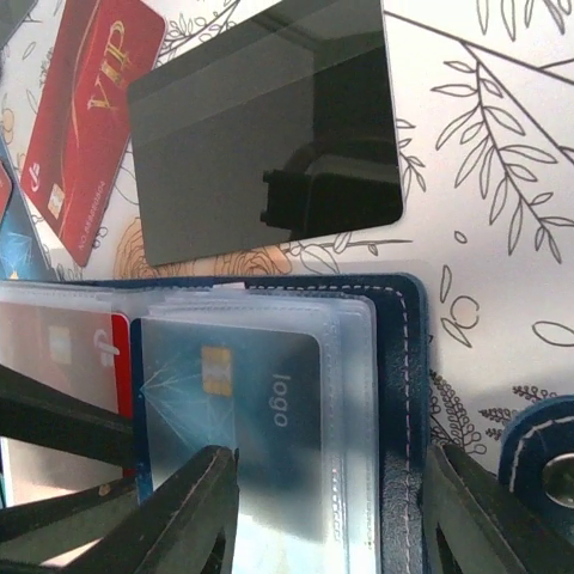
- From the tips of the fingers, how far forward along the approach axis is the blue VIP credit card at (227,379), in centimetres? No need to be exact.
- 2 cm.
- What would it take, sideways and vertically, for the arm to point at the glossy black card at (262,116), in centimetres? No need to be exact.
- 2 cm left, then 6 cm up.
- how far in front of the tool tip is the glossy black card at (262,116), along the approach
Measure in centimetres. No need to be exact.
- 5 cm.
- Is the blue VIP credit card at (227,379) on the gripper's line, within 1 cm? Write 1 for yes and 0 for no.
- 0
